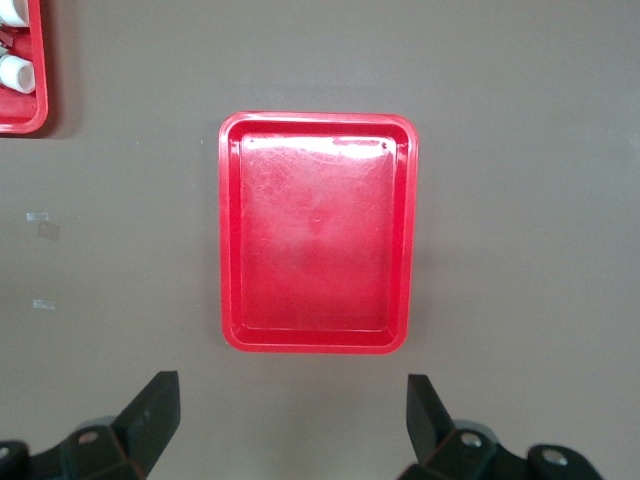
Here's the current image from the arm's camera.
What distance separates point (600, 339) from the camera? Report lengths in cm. 58.5 centimeters
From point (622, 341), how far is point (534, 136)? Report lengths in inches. 13.5 inches
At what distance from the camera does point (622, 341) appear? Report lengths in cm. 58.5 centimeters
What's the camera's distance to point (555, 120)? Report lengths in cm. 53.8 centimeters
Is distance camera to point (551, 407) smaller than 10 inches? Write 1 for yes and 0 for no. 0
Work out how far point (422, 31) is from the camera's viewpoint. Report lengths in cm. 52.0 centimeters
